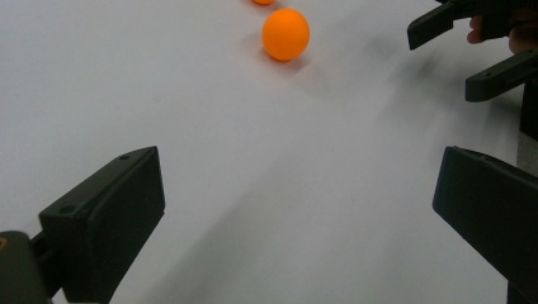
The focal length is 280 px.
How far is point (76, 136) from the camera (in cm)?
16.1
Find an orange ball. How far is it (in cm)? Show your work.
Location: (286, 29)
Endpoints: (262, 34), (308, 34)
Apparent size = 308 - 262 = 46 px
True size: about 3.8 cm
Depth = focal length * true size / apparent size = 280 * 3.8 / 46 = 23.1 cm
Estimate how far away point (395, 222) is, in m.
0.18
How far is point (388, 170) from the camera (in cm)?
20.0
